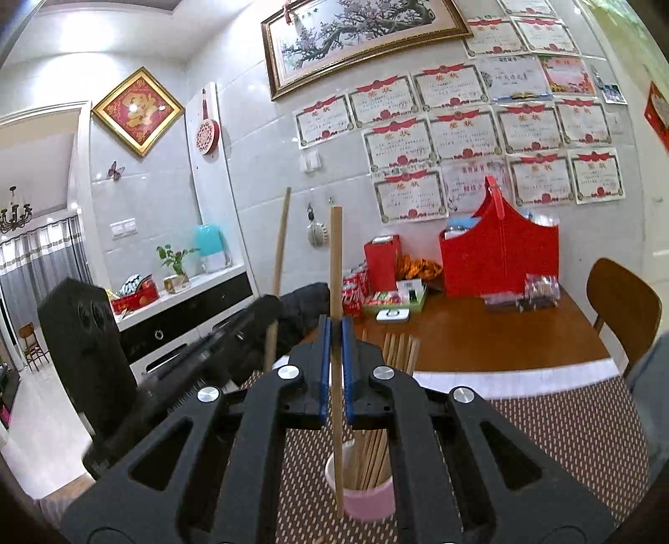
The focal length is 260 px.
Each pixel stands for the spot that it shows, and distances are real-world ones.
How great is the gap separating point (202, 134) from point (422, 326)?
4.902 ft

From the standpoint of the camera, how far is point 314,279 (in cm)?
127.0

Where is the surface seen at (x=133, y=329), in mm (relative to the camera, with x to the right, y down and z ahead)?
(-861, 303, 820)

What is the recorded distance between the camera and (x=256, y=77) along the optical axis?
109.0cm

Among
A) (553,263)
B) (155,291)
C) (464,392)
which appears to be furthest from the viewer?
(155,291)

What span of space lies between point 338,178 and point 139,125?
4.236ft

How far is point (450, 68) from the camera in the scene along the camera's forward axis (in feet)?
2.341

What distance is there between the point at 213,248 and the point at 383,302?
105.0 cm

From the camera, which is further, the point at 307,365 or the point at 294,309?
the point at 294,309

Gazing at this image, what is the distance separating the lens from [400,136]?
896 mm

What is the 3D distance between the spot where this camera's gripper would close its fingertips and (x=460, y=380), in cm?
42.7

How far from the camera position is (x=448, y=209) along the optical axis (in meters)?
0.897

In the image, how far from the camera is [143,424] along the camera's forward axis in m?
0.068

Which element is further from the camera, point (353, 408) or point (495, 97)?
point (495, 97)

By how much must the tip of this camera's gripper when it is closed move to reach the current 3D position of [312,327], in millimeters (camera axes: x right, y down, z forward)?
(-79, 197, 721)

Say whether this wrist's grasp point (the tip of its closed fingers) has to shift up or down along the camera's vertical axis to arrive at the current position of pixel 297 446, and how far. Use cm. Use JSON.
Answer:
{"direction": "down", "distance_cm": 28.7}

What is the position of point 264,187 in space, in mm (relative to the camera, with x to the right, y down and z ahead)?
(-366, -362, 1261)

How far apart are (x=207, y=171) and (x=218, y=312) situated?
0.847 meters

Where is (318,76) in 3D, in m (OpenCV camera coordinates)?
(-0.077, -0.806, 0.940)

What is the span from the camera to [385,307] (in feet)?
2.658

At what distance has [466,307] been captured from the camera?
0.699 meters

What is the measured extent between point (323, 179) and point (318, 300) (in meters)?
0.529

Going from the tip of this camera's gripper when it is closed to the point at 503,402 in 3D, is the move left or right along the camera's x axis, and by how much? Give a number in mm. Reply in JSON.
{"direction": "right", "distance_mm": 287}

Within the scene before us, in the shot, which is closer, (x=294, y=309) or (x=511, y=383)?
(x=511, y=383)

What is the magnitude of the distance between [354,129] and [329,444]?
1047 millimetres

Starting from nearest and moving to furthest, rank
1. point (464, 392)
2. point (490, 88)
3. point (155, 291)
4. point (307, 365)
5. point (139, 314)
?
point (464, 392), point (307, 365), point (490, 88), point (139, 314), point (155, 291)

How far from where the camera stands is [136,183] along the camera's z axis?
3.631 ft
